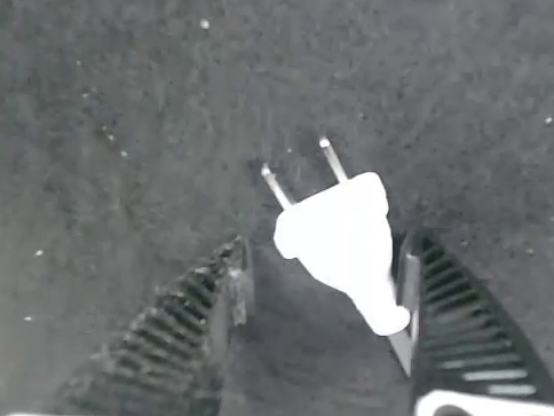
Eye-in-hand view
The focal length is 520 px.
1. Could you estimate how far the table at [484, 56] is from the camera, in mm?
around 95 millimeters
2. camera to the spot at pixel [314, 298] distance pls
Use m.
around 0.128 meters
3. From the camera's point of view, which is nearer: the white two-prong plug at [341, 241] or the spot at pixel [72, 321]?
the white two-prong plug at [341, 241]
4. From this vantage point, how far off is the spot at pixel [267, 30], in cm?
around 9.7 centimeters
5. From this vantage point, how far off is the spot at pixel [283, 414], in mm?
around 149 millimeters
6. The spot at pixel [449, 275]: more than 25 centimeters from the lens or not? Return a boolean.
false
